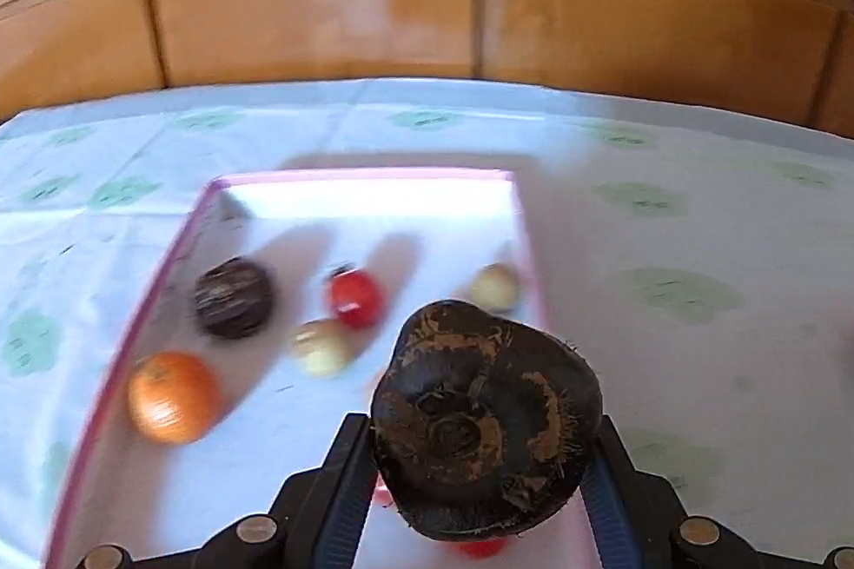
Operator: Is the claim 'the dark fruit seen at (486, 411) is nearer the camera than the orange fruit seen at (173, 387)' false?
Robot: No
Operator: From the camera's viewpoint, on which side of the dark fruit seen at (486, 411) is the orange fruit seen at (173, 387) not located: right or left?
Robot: Right
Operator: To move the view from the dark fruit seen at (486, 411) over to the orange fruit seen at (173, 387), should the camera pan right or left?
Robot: Left
